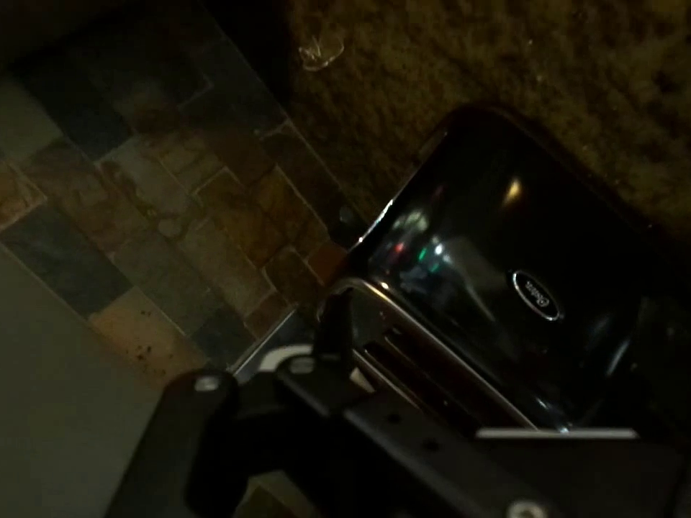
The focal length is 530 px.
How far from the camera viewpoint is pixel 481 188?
1.153 ft

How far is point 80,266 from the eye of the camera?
0.487 metres

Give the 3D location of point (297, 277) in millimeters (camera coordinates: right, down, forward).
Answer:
(-52, 20, 593)

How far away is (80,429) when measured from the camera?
0.479 metres

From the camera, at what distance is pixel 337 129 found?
557 millimetres

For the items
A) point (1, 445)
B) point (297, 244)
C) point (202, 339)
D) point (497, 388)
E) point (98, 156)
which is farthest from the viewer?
point (297, 244)

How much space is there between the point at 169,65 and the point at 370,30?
215 millimetres

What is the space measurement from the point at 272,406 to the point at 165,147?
18.28 inches

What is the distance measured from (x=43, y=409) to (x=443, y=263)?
0.362 meters

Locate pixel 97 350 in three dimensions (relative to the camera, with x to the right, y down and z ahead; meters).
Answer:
(-0.219, 0.081, 0.490)

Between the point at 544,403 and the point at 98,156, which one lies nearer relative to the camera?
the point at 544,403

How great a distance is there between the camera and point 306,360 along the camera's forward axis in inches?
4.65

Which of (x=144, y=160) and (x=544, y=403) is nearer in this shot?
(x=544, y=403)

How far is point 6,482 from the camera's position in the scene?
451mm

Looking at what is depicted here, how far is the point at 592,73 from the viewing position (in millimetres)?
336

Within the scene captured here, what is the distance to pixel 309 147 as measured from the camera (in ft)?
1.999

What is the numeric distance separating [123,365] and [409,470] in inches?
18.68

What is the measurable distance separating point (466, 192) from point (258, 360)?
12.24 inches

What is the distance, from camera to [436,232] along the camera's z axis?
34.6 cm

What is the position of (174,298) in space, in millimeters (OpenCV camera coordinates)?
(-163, 38, 525)

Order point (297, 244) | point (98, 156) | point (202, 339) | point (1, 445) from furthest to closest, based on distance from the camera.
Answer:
1. point (297, 244)
2. point (202, 339)
3. point (98, 156)
4. point (1, 445)

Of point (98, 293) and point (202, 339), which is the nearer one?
point (98, 293)

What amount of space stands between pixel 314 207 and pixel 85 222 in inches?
9.04
